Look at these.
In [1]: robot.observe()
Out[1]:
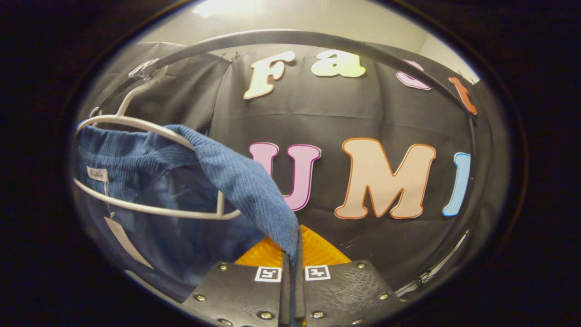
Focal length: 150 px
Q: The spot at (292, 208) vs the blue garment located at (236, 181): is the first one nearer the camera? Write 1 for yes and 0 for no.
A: 0
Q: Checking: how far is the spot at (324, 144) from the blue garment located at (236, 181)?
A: About 0.428 metres, straight-line.
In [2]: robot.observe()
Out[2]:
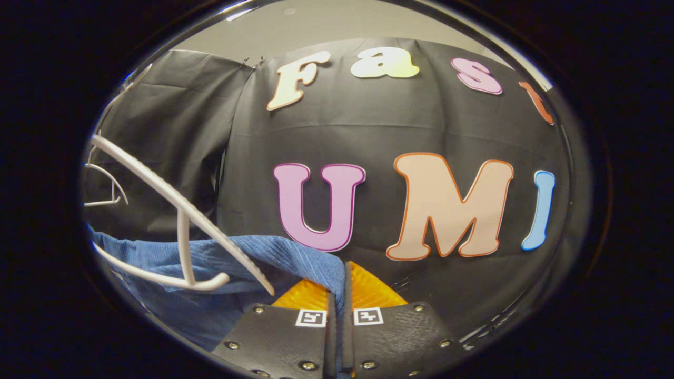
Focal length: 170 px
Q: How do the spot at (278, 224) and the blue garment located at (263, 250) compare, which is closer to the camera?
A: The nearer one is the blue garment located at (263, 250).
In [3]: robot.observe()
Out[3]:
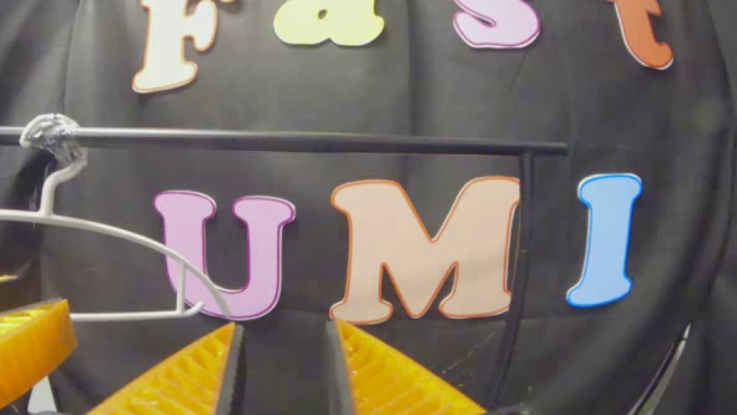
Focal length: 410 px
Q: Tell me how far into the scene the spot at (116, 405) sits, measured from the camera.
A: Looks like 0.079 metres.
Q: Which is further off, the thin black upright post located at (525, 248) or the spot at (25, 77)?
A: The spot at (25, 77) is deeper.
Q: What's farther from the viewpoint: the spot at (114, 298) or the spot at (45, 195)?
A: Farther: the spot at (114, 298)
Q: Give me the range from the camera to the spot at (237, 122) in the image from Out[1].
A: Looks like 0.654 metres.
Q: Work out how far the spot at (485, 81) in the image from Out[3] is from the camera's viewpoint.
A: The depth is 0.735 metres.
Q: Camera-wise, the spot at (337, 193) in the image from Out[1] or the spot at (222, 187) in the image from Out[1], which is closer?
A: The spot at (222, 187) in the image from Out[1] is closer to the camera.
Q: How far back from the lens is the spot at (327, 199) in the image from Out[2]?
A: Approximately 0.464 metres.
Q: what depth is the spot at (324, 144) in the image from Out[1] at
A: Maybe 0.480 metres.
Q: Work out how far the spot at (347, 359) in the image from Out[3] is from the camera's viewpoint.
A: Looks like 0.123 metres.
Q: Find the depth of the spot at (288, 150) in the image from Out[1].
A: Maybe 0.529 metres.
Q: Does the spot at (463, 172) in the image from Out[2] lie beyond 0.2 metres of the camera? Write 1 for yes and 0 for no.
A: 1
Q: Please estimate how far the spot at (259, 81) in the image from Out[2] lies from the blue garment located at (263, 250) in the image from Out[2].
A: Somewhere around 0.984 metres.
